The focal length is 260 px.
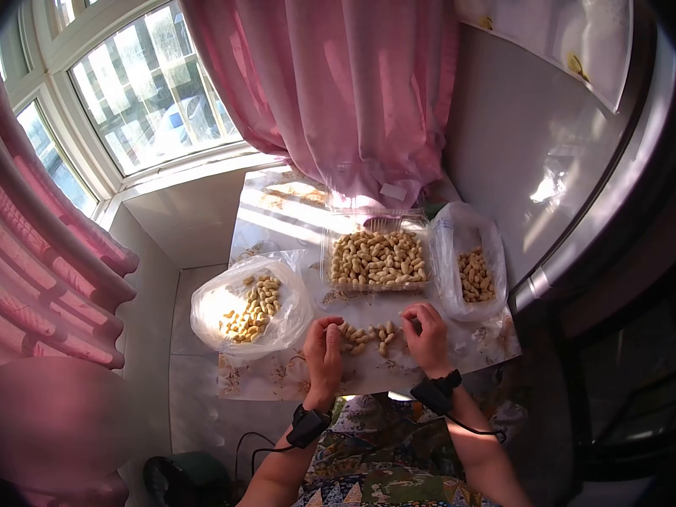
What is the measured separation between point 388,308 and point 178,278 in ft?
3.66

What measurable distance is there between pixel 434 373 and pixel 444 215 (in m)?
0.30

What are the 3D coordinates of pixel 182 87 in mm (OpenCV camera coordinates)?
(-496, -533, 591)

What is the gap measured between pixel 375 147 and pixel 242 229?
394mm

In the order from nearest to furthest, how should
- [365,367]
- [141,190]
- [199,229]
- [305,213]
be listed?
[365,367], [305,213], [141,190], [199,229]

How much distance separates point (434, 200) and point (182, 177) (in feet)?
2.71

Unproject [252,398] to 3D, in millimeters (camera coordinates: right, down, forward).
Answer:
(-154, 264, 397)

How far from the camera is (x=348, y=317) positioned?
0.47 m

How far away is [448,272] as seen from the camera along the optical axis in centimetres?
44.8

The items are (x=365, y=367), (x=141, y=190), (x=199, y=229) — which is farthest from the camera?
(x=199, y=229)

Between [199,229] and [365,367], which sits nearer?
[365,367]

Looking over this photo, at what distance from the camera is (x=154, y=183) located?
0.76m

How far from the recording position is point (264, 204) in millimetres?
648

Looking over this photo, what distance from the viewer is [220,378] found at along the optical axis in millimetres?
416

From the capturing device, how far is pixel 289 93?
511 millimetres

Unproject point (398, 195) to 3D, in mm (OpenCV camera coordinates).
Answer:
(142, -137, 587)

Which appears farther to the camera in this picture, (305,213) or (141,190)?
(141,190)

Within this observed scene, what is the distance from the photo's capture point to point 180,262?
110.9cm

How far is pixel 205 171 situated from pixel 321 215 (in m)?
0.48

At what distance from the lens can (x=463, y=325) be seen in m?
0.45

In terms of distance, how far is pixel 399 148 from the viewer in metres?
0.61

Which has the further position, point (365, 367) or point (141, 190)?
point (141, 190)

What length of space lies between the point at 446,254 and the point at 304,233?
0.31m
